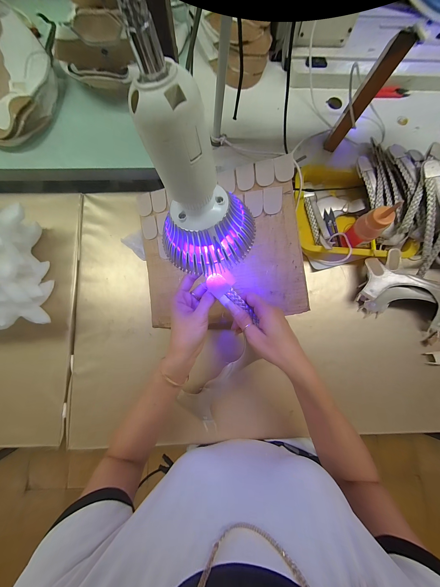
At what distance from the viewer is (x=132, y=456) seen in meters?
0.30

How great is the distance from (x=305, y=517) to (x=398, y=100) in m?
0.80

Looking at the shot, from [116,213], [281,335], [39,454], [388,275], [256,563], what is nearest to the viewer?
[256,563]

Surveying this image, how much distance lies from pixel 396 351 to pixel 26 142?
0.91 metres

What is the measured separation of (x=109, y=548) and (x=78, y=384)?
0.973 ft

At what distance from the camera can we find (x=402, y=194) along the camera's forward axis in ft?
1.33

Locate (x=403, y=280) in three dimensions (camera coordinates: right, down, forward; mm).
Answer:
(353, -26, 390)

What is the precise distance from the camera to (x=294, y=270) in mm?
355

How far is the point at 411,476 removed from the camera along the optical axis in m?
1.06

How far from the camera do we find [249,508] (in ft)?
0.66

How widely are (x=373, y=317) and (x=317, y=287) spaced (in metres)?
0.13

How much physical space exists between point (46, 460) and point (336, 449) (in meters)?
1.39

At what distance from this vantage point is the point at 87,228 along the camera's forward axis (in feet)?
1.46

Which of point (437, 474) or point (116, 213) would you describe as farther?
point (437, 474)

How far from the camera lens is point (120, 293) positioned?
429 mm

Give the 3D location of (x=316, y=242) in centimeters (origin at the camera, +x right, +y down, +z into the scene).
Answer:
(21.3, -11.3, 45.2)

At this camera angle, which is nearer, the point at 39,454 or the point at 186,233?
the point at 186,233

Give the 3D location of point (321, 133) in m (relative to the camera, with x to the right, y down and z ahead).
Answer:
(0.227, -0.358, 0.454)

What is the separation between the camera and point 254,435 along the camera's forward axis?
1.291 ft

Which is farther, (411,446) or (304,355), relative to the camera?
(411,446)

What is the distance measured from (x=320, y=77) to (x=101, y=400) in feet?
2.77

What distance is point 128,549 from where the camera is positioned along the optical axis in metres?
0.17

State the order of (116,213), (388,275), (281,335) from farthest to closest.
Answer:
(116,213)
(388,275)
(281,335)
